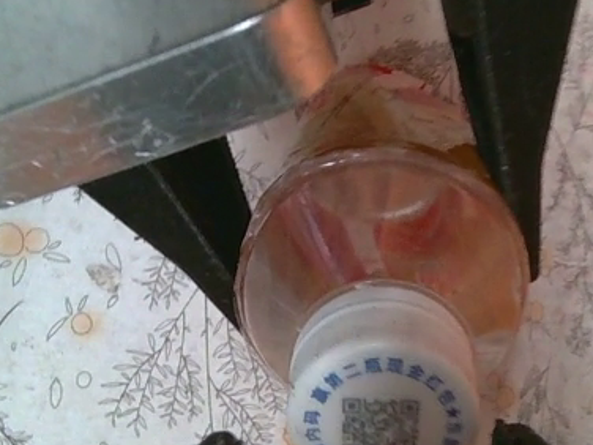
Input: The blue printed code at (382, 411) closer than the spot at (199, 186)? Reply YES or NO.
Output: YES
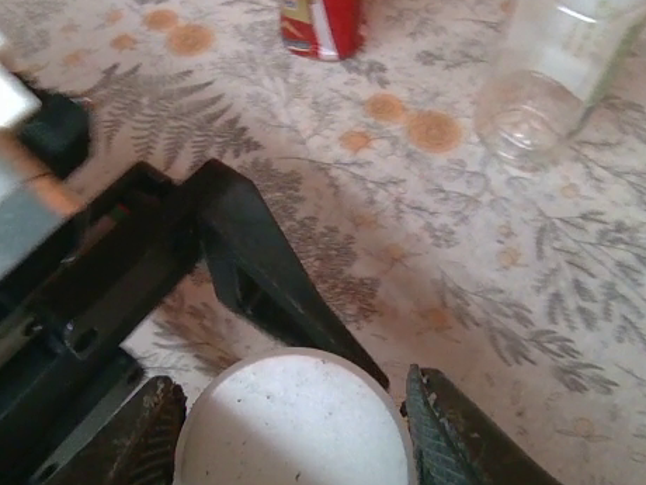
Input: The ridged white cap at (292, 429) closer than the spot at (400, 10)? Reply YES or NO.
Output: YES
